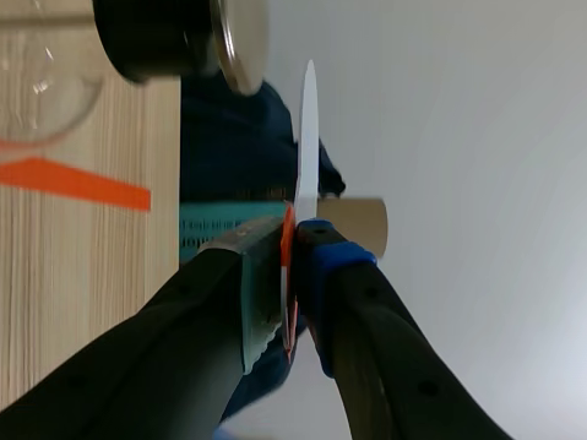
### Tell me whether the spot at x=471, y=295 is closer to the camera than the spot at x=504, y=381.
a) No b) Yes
b) Yes

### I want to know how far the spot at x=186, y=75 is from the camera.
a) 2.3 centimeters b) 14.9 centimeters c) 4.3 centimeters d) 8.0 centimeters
b) 14.9 centimeters

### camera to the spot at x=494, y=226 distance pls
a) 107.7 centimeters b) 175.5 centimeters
a) 107.7 centimeters

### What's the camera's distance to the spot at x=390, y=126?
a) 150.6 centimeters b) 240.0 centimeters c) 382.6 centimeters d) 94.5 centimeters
d) 94.5 centimeters

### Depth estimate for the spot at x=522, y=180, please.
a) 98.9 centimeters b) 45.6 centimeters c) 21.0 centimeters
a) 98.9 centimeters

